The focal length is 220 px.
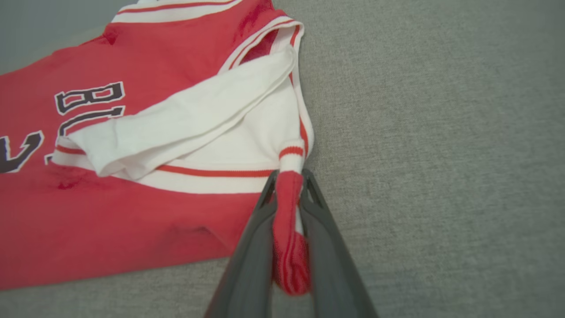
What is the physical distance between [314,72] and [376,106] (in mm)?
49

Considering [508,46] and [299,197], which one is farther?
[508,46]

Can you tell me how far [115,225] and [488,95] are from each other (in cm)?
21.8

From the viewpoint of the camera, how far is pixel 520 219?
92 millimetres

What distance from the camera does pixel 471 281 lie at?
8.5cm

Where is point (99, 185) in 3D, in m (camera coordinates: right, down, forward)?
(-0.107, 0.016, 0.125)

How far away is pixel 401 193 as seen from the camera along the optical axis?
104 millimetres

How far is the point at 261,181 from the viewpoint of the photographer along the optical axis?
0.109 metres

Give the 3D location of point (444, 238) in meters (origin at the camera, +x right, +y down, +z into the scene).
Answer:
(0.071, 0.035, 0.093)

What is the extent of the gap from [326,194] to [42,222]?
6.34 inches

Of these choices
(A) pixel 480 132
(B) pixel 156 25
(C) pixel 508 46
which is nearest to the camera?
(A) pixel 480 132

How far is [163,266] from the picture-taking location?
4.12 inches

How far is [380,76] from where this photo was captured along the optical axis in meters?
0.138

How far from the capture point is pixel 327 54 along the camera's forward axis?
156 millimetres

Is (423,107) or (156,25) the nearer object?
(423,107)

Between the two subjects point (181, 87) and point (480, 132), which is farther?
point (181, 87)

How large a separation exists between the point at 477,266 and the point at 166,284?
0.138 meters

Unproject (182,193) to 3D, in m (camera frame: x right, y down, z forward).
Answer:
(-0.052, 0.019, 0.114)

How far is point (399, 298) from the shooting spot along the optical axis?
0.286ft

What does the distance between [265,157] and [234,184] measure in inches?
0.84

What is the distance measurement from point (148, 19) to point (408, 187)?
0.246 meters

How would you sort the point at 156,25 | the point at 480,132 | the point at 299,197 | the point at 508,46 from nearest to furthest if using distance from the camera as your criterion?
the point at 299,197 < the point at 480,132 < the point at 508,46 < the point at 156,25

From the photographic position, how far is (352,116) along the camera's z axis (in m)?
0.127
